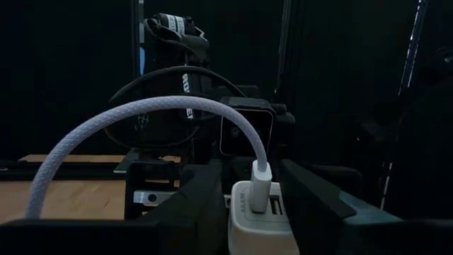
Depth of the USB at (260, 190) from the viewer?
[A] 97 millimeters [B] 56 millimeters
[A] 97 millimeters
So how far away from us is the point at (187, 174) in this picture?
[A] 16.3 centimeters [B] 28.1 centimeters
[A] 16.3 centimeters
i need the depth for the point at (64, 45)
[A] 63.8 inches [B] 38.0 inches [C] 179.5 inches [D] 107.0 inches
[B] 38.0 inches
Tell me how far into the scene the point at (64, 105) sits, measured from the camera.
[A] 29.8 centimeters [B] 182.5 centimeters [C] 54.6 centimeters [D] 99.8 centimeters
[D] 99.8 centimeters
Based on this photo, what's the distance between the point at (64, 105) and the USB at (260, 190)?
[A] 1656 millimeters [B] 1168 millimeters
[B] 1168 millimeters
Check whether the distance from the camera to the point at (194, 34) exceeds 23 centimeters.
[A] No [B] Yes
[B] Yes
